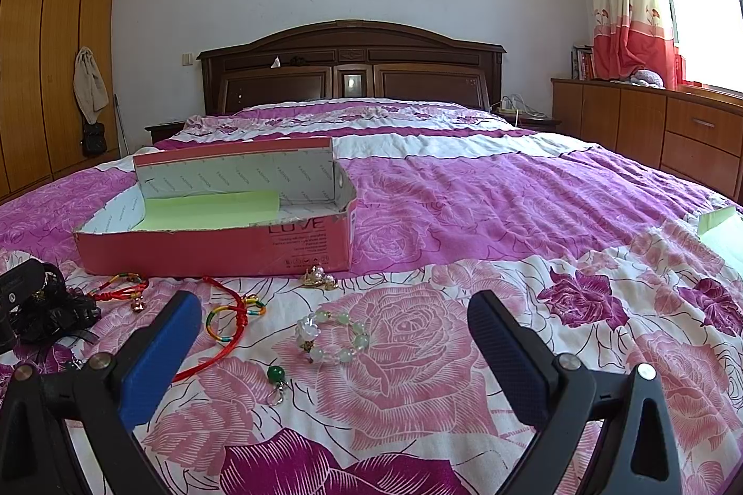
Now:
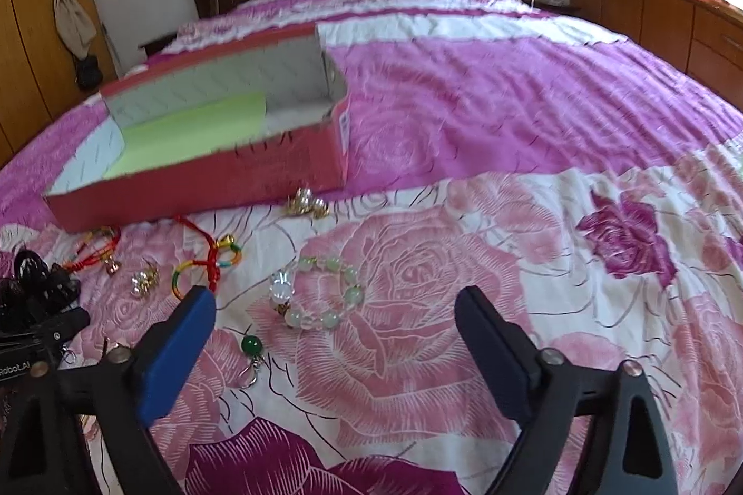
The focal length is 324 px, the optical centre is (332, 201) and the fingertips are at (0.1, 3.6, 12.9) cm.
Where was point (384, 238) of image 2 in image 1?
[382, 303]
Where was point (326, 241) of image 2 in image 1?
[336, 306]
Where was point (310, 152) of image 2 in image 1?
[326, 238]
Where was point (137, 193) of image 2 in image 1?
[173, 249]
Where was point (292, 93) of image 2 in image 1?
[303, 195]
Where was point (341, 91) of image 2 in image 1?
[348, 195]
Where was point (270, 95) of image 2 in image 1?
[283, 194]
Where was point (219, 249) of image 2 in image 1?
[246, 304]
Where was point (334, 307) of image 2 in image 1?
[345, 349]
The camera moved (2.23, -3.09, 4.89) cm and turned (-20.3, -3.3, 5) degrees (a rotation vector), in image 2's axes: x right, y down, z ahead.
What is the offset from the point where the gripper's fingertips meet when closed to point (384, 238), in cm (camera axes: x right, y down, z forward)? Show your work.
In image 1: (382, 303)
Lens distortion: too large to triangulate
Depth by eye ≈ 17.5 cm
Right of the camera = (x - centre x) * depth / focal length = (384 - 332) * 17.5 / 324 = 2.8 cm
Down from the camera = (y - centre y) * depth / focal length = (238 - 201) * 17.5 / 324 = 2.0 cm
Offset = (right, down, depth) - fingertips = (2.8, 2.0, 17.5) - (0.1, 3.6, 12.9) = (2.7, -1.6, 4.6) cm
Is that point where the fingertips would close? no
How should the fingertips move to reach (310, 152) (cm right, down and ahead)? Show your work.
In image 1: (326, 238)
Lens distortion: small
Corrected for the turn = (326, 238) rotated by (20.3, 3.3, -5) degrees = (343, 121)
Shift in x = 343 - 310 = 33 px
Pixels from centre = 343 - 332 = 11 px
Depth = (focal length * move right - pixels from centre * move ahead) / shift = (324 * 2.23 - 11 * 4.89) / 33 = (722.52 - 53.79) / 33 = 668.73 / 33 = 20.3 cm
Right of the camera = (x - centre x) * depth / focal length = (310 - 332) * 20.3 / 324 = -1.4 cm
Down from the camera = (y - centre y) * depth / focal length = (152 - 201) * 20.3 / 324 = -3.1 cm
Offset = (right, down, depth) - fingertips = (-1.4, -3.1, 20.3) - (0.1, 3.6, 12.9) = (-1.5, -6.7, 7.4) cm
Is that point where the fingertips would close? no
